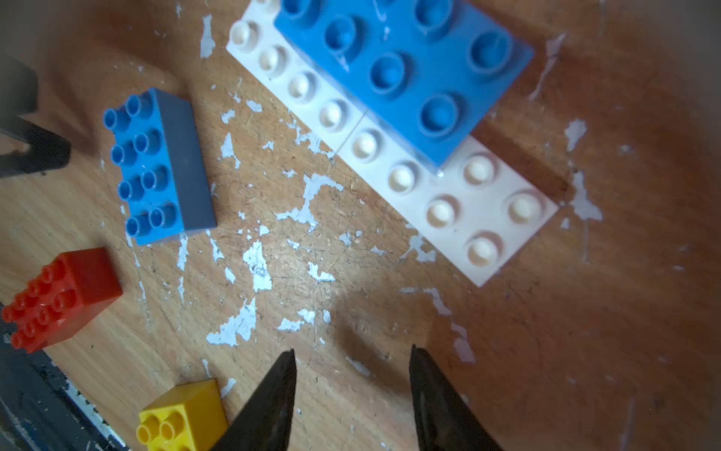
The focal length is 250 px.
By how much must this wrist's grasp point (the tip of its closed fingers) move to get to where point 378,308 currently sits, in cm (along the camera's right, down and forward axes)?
(1.0, -1.5, 1.6)

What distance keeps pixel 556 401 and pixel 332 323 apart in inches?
3.56

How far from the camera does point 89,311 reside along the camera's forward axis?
15.2cm

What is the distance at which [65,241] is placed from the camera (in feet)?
0.572

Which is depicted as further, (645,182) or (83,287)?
(83,287)

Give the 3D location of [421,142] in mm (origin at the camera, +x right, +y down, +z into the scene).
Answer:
(18, -20, 68)

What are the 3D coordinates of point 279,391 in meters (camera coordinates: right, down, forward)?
(-0.022, 0.047, 0.075)

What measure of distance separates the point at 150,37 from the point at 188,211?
4.15 inches

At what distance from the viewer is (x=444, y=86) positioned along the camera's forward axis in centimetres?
6.5

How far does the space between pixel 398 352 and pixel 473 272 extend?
49mm

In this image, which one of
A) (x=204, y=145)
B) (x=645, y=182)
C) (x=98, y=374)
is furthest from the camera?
(x=98, y=374)

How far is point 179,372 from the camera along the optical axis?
147mm

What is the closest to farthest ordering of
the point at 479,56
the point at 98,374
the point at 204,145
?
the point at 479,56
the point at 204,145
the point at 98,374

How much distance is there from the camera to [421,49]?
0.219 ft

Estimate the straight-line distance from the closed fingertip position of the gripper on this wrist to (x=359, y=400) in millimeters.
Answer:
33

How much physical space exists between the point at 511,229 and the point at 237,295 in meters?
0.128

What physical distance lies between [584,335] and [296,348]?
11.7 cm

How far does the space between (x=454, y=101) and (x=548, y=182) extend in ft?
0.188

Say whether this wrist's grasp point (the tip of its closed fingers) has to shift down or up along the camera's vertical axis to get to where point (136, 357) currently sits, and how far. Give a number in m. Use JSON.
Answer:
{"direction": "down", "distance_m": 0.029}

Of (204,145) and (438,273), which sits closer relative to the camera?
(438,273)

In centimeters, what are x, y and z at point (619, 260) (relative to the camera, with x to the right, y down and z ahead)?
(9.2, 1.3, 8.7)

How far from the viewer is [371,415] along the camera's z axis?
0.114 m

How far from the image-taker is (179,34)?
0.456 ft

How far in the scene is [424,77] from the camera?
0.067 meters

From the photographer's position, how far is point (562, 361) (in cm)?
9.3

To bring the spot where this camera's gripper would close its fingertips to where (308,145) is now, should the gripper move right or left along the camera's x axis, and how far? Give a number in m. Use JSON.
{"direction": "left", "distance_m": 0.022}

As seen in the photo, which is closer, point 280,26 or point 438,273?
point 280,26
